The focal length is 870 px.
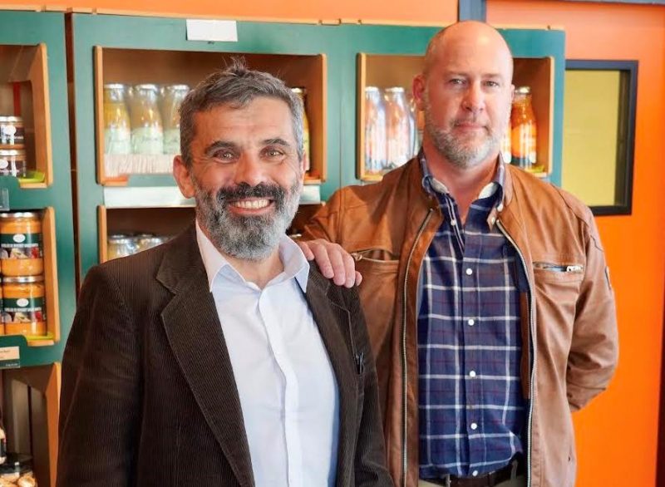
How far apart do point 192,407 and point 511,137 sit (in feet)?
5.95

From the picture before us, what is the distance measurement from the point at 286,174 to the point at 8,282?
1.20m

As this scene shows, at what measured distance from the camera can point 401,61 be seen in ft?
9.87

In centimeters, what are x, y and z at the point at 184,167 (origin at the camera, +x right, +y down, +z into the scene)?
(-28, -14, 164)

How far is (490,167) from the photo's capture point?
2090mm

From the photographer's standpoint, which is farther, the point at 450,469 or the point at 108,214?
the point at 108,214

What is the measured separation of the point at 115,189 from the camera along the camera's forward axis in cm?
244

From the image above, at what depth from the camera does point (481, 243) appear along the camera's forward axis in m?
2.03

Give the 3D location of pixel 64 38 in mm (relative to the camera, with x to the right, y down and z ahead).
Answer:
(-727, -555, 2367)

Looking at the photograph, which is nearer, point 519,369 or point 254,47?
point 519,369

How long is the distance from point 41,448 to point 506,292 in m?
1.56

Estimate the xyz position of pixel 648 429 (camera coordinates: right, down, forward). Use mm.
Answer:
(1450, 852, 4004)

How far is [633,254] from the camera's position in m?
3.88

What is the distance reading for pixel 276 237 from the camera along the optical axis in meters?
1.61

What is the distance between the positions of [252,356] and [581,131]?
2.63m

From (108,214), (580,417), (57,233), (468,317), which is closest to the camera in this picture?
(468,317)

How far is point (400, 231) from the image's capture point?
2.11 meters

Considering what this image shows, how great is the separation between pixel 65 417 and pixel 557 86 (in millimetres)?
2004

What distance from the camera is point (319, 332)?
5.43 ft

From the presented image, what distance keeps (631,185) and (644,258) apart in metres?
0.34

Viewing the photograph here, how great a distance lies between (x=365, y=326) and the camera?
1.80 m

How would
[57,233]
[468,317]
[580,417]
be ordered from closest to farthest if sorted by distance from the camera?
[468,317], [57,233], [580,417]

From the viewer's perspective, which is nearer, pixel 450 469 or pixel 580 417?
pixel 450 469
